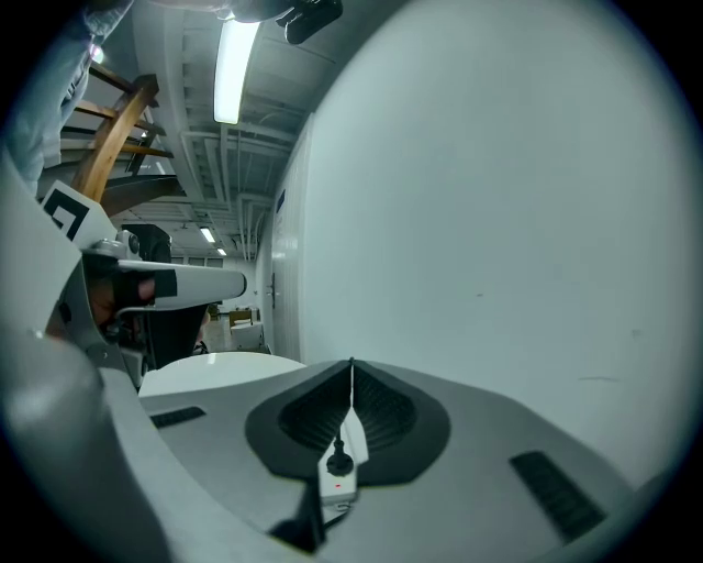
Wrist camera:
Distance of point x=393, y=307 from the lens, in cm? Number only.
29.8
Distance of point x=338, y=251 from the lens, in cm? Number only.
46.3
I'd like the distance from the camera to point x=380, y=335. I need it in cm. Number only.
32.6
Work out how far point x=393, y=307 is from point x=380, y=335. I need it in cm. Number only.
7.2
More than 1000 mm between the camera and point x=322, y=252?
No
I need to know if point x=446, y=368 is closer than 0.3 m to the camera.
Yes
